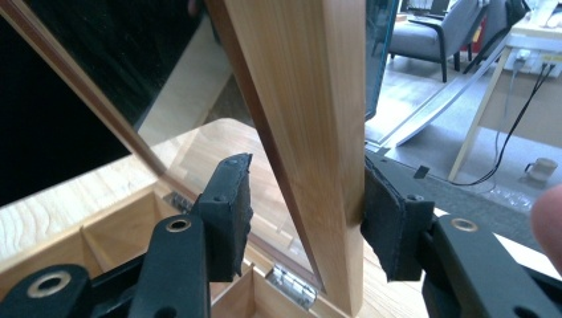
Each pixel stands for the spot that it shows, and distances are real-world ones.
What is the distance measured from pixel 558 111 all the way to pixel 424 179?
59.5 cm

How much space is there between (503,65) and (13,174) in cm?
167.8

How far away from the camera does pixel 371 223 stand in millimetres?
90

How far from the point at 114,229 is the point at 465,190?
161.5 centimetres

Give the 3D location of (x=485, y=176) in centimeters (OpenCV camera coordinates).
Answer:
(108.9, 9.7, 151.7)

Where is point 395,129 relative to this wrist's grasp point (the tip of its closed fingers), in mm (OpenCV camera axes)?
(779, -208, 1856)

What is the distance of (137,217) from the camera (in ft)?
0.93

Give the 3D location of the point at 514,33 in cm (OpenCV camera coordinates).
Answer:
(89.1, -47.5, 108.8)

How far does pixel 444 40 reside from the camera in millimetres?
2390

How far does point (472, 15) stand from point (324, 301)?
3218 mm

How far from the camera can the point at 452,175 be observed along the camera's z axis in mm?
1525

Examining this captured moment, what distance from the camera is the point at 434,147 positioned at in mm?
1786

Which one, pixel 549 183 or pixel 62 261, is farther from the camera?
pixel 549 183

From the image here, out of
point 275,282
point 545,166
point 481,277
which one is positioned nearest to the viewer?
point 481,277

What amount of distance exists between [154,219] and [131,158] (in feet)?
0.69

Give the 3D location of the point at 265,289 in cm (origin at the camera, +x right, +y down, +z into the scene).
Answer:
(-1.1, 9.9, 21.7)

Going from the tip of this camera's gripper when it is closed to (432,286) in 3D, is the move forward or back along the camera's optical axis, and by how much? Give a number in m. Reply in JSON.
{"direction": "back", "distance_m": 0.043}

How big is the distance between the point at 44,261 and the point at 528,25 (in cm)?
154.5

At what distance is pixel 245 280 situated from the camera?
0.714ft

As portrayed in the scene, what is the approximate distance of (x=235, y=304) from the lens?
0.22 meters

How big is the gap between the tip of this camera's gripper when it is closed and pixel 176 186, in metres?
0.21

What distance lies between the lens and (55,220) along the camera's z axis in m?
0.35

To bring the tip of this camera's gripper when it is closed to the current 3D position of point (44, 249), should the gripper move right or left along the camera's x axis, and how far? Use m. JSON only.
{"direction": "left", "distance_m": 0.195}

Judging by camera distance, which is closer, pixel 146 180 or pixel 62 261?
pixel 62 261

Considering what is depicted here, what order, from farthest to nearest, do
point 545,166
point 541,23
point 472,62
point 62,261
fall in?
point 472,62 > point 545,166 > point 541,23 > point 62,261

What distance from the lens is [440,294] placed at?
0.07 m

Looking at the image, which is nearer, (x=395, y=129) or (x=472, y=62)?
(x=395, y=129)
